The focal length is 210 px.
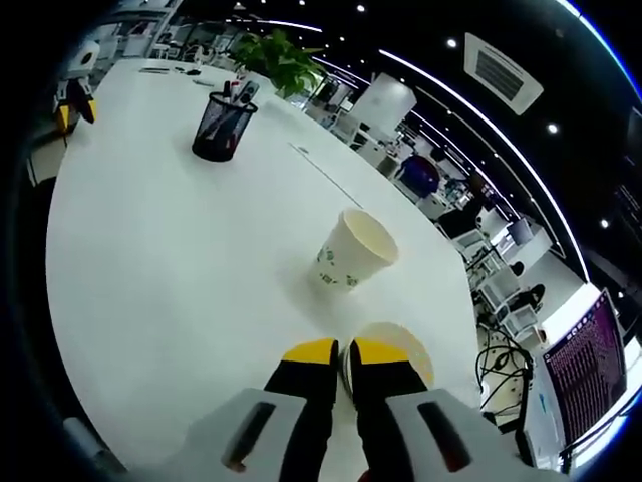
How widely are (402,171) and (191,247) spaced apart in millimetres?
2521

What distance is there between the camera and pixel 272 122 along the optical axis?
611 mm

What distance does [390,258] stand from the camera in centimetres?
20.3

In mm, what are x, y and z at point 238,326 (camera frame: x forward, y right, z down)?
(154, -83, 67)

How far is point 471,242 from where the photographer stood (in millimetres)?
2221

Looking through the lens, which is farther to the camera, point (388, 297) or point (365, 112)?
point (365, 112)

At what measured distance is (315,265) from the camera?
23.2 centimetres

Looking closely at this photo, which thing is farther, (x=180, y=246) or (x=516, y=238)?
(x=516, y=238)

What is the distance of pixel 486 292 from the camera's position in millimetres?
2446

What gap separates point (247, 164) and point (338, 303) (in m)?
0.285

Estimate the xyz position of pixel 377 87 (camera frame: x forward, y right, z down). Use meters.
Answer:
(4.011, 0.956, -3.814)

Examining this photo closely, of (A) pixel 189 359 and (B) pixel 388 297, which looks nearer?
(A) pixel 189 359

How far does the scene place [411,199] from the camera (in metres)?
2.442

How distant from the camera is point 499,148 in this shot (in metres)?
3.524

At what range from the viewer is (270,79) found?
567mm

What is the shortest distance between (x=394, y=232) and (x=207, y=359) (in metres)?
0.494
